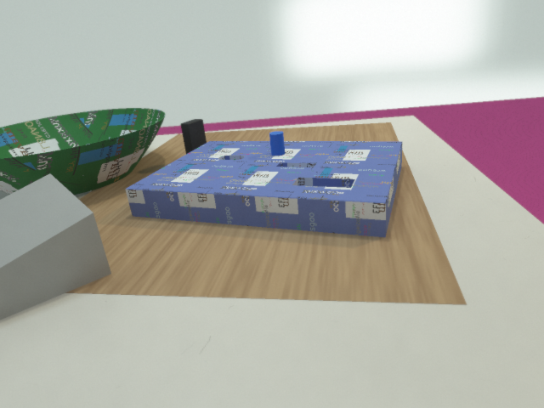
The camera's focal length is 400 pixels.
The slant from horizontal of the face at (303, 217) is 90°.
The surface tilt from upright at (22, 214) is 75°.
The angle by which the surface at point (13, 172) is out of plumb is 38°.
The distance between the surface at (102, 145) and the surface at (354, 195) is 0.242 m.
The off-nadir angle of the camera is 67°.
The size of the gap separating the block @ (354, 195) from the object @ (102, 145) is 0.045 m.
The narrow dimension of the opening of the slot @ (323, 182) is 0.018 m.
